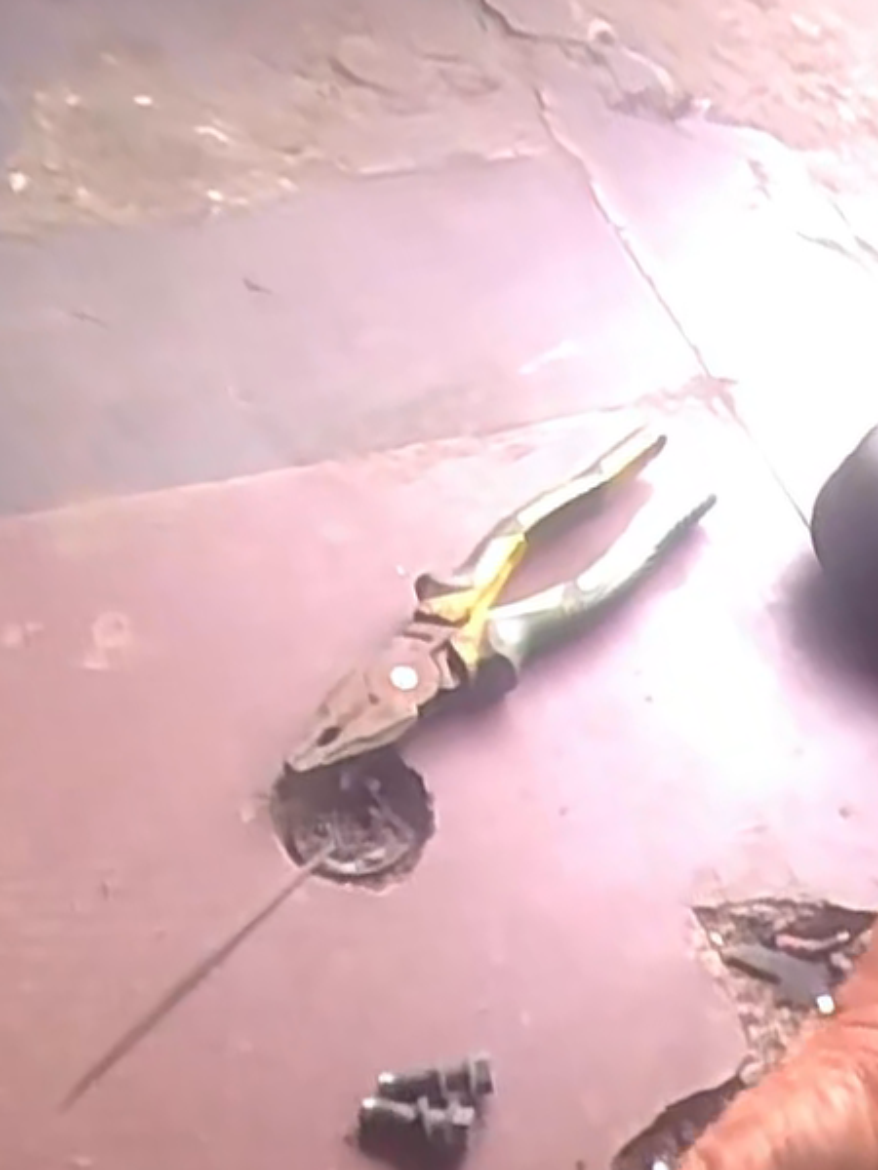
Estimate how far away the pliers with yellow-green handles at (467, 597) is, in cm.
50.6
